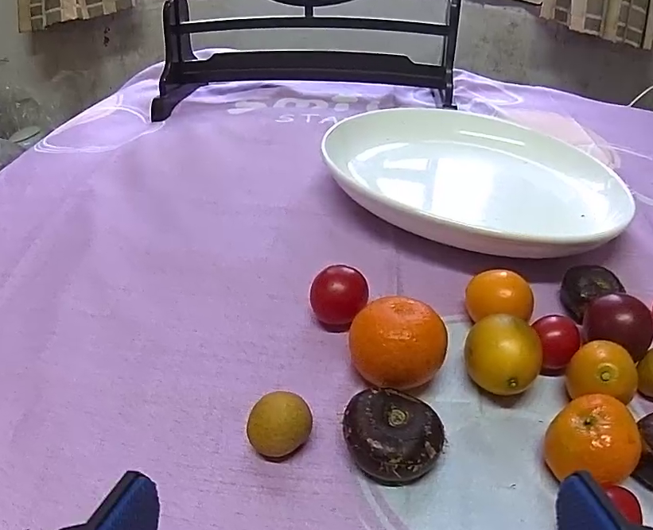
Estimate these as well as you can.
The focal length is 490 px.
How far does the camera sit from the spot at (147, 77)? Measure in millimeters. That's 694 millimeters.
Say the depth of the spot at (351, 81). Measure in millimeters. I'd estimate 587 millimeters.
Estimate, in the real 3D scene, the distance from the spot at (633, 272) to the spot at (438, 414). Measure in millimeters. Roughly 212 millimeters.
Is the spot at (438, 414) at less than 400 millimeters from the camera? yes
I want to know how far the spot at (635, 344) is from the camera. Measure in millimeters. I'd estimate 215 millimeters.
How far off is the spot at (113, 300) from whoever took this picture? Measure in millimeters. 274 millimeters, roughly.
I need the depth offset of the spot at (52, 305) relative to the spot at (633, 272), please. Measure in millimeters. Approximately -41 millimeters.
